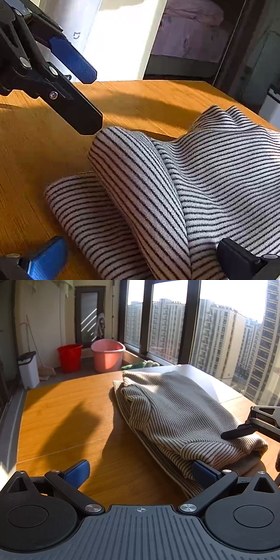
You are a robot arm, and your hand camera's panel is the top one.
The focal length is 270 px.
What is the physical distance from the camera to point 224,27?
6.816ft

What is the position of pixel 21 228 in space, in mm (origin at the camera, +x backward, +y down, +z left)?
(-151, 54, 76)

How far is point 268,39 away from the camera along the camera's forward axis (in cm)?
191.1

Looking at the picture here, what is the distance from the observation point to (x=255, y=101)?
7.145ft

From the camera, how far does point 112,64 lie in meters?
0.891

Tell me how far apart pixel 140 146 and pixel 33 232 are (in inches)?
3.39

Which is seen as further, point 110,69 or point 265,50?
point 265,50

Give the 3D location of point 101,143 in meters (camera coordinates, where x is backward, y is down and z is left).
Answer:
(-0.160, 0.002, 0.023)

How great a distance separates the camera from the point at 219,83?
1615 millimetres

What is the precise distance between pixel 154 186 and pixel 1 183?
115mm

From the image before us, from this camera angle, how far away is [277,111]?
5.592ft

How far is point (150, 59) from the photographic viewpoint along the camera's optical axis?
1.898 metres

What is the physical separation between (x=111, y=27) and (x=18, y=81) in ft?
2.482

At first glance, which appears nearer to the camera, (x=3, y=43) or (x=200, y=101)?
(x=3, y=43)

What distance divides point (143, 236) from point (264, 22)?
165.8 cm

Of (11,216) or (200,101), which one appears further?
(200,101)

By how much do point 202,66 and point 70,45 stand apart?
2211 mm

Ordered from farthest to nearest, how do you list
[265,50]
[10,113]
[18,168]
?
[265,50] > [10,113] > [18,168]

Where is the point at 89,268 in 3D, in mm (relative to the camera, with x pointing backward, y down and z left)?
(-142, 75, 30)

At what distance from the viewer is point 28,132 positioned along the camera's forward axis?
23.6 centimetres

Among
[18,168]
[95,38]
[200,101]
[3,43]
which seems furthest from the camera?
[95,38]

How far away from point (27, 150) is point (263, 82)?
228.5 centimetres

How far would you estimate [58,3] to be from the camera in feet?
1.396
